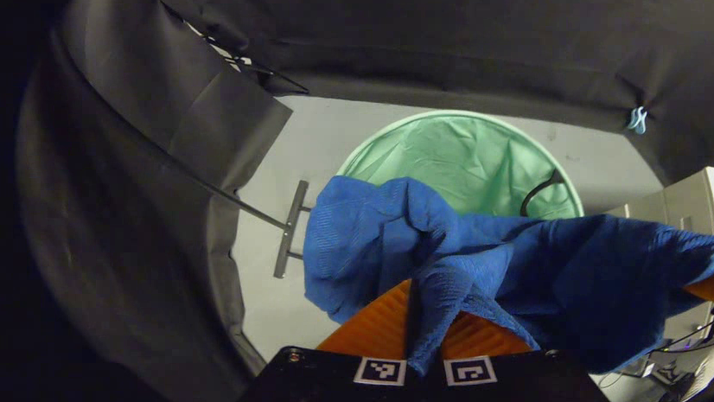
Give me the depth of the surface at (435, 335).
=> 9.6 cm.
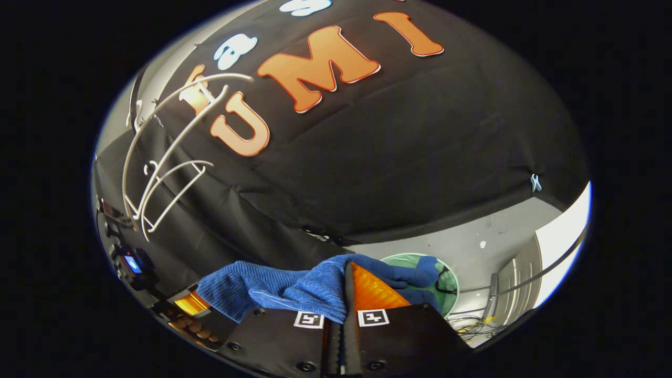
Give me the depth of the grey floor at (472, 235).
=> 84.1 cm.
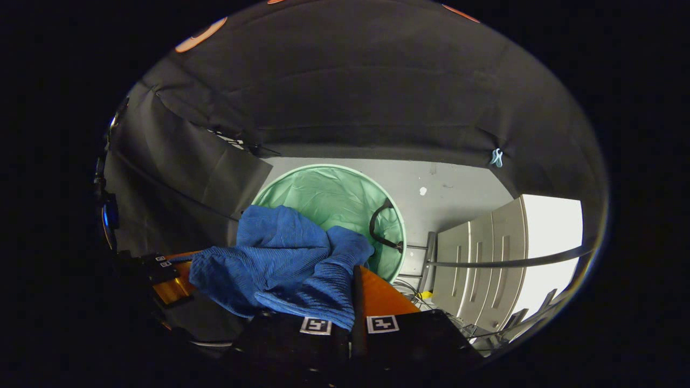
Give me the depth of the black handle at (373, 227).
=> 42.6 cm.
